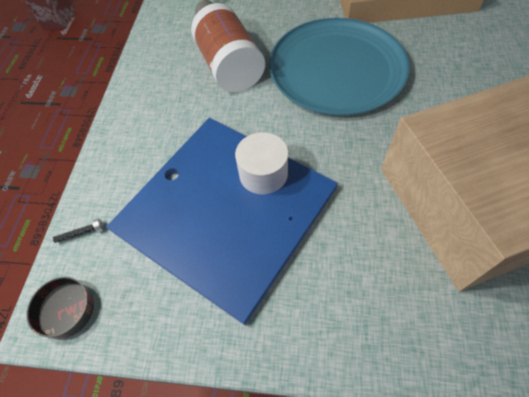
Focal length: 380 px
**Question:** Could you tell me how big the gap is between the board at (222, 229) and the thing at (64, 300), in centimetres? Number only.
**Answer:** 6

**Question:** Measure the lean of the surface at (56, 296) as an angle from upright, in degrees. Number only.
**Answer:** 90

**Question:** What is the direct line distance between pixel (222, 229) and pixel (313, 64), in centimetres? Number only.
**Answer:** 28

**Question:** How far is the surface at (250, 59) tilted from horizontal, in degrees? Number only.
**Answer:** 90

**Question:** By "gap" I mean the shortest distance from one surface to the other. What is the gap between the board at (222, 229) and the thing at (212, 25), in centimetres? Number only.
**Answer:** 5

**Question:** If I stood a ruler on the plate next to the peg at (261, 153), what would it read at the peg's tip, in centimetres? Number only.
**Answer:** 4

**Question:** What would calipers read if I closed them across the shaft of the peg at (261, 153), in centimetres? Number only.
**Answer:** 5

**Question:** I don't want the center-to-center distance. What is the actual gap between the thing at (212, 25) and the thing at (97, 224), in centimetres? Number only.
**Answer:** 22

